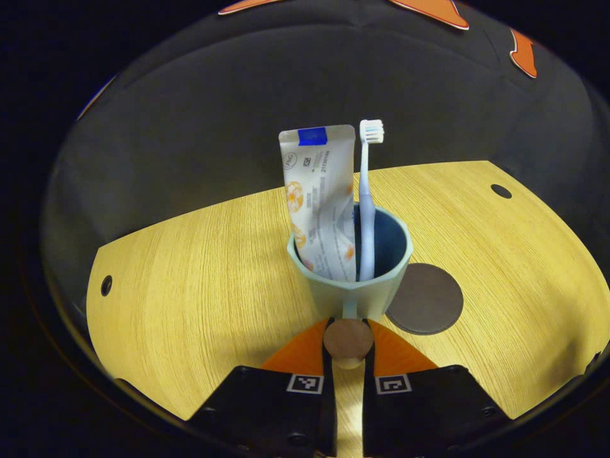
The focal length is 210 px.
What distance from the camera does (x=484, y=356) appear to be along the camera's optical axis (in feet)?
0.428

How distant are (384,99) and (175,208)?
0.503 metres

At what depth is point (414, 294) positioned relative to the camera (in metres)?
0.225

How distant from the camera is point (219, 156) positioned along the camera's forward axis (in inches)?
13.12

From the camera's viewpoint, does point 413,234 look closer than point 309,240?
No

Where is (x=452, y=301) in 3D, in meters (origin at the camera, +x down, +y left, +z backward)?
(0.113, -0.194, -0.203)

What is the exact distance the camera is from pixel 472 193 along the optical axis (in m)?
0.352

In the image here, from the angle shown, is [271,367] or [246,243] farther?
[246,243]

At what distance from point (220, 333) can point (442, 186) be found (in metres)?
0.532

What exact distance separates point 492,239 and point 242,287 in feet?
1.457

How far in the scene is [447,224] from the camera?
30.2cm

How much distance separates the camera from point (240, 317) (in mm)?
245

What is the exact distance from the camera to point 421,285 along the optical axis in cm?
23.2

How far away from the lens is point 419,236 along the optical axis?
29.2cm

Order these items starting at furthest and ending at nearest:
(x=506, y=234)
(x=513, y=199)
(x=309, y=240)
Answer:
(x=513, y=199), (x=506, y=234), (x=309, y=240)

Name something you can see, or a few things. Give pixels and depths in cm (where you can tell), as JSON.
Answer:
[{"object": "wooden desktop", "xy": [203, 279], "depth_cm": 29.7}, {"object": "light blue toothbrush", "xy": [366, 210]}, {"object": "pale blue-green cup", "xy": [352, 289]}, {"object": "upright toothpaste tube", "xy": [321, 198]}, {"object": "dark round coaster", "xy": [427, 299], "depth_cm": 21.6}]

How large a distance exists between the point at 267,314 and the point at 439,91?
0.544 m

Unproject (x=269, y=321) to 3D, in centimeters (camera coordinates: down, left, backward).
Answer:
(13.4, 5.2, -23.7)
